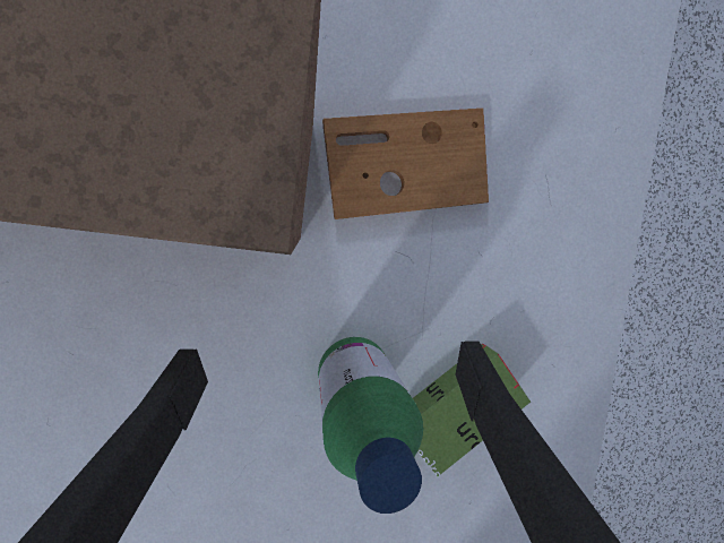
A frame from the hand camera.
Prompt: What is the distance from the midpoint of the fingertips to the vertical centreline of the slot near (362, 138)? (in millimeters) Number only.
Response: 121

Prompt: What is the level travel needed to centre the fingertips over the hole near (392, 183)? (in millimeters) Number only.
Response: 101

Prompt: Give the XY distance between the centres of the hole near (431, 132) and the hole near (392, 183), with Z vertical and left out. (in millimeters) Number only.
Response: 49

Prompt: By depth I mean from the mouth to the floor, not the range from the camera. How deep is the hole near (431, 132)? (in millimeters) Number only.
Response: 4

